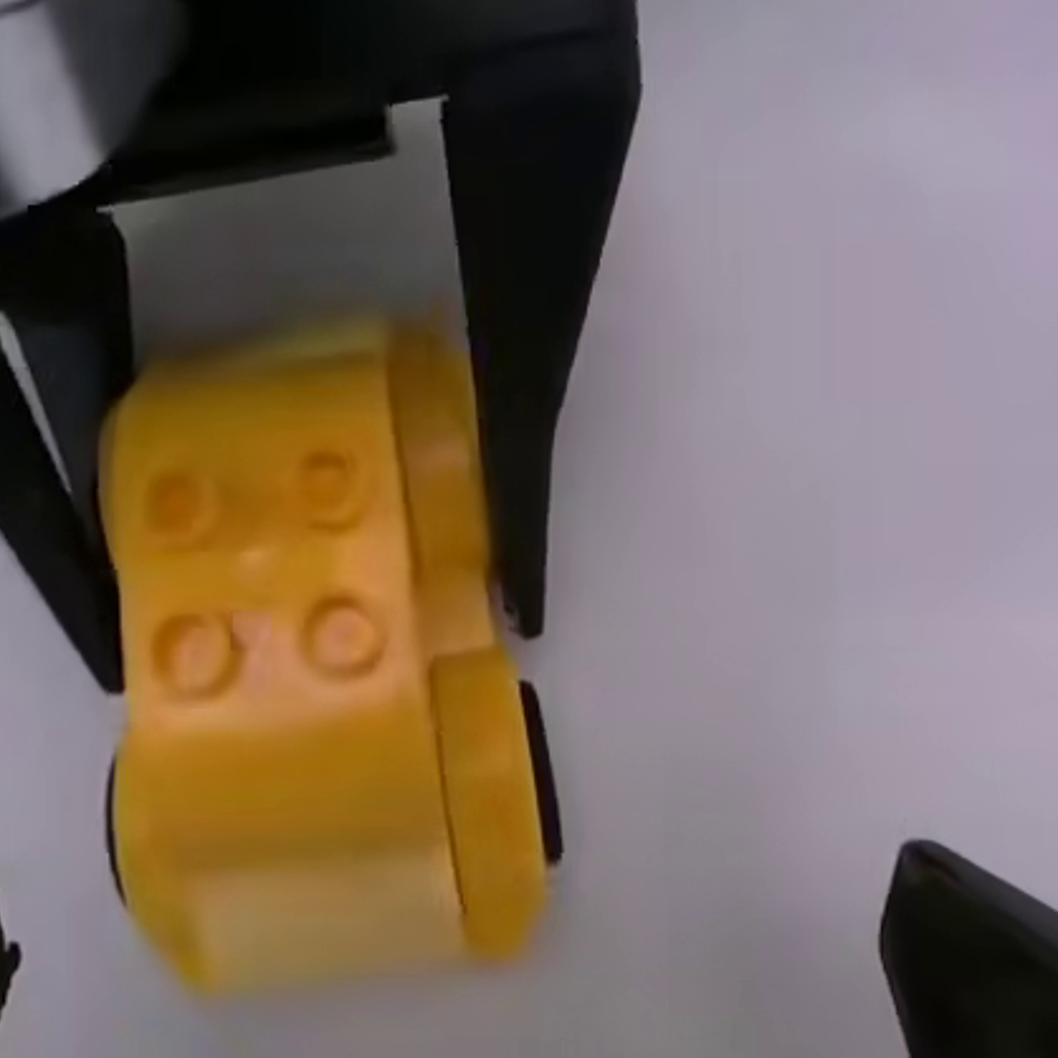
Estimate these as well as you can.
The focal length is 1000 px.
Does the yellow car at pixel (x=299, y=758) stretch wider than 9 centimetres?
No.

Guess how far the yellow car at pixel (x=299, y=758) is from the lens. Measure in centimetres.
About 11.0 centimetres from the camera.

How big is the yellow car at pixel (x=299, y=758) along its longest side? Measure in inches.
Best guess, 3.2 inches.

